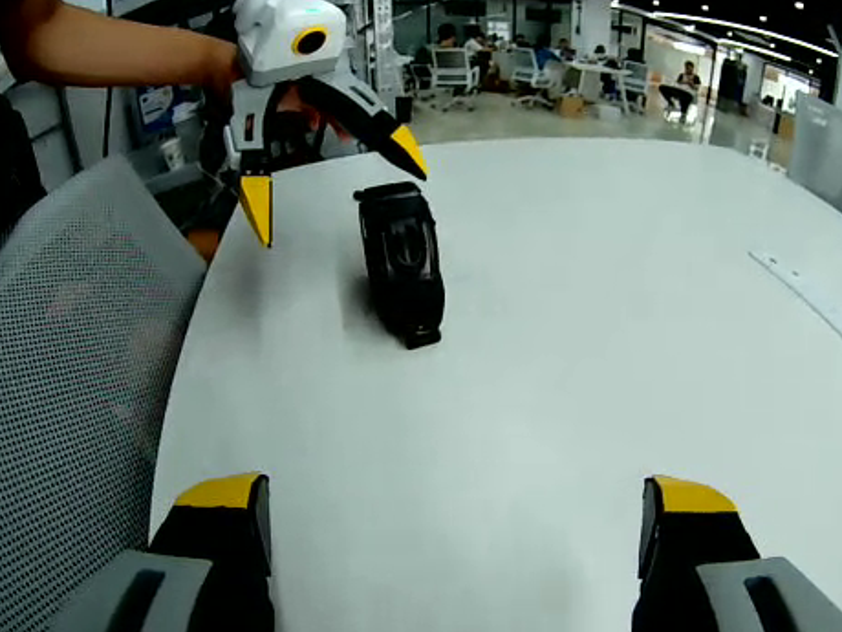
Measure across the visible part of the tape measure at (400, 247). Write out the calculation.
Real size ≈ 11.1 cm
Opposite edges: (389, 183), (419, 348)
Size in the image = √((419 - 389)² + (348 - 183)²) = 168 px
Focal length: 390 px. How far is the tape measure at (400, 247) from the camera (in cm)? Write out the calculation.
Depth = focal length · real size / size in the image = 390 · 11.1 / 168 = 25.8 cm
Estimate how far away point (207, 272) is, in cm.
34.4
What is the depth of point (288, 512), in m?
0.155
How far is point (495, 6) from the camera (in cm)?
450.7
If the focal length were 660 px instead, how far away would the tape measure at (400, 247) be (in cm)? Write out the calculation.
Depth = focal length · real size / size in the image = 660 · 11.1 / 168 = 43.6 cm
